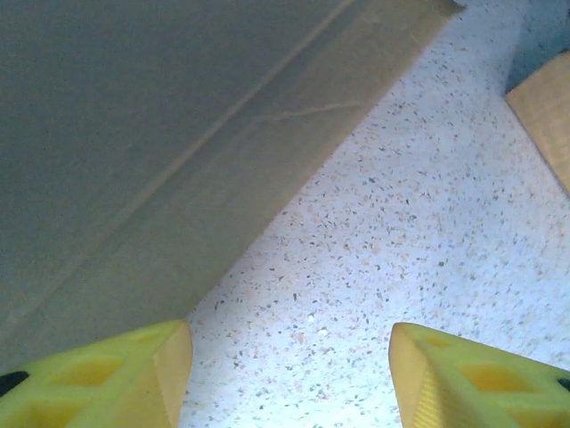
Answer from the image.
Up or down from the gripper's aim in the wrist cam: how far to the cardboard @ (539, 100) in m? up: 0.031 m
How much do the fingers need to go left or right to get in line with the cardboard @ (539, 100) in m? right: 0.189 m
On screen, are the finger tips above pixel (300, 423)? yes
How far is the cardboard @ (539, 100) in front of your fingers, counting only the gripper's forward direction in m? approximately 0.208 m
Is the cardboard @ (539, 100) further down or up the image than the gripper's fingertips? up
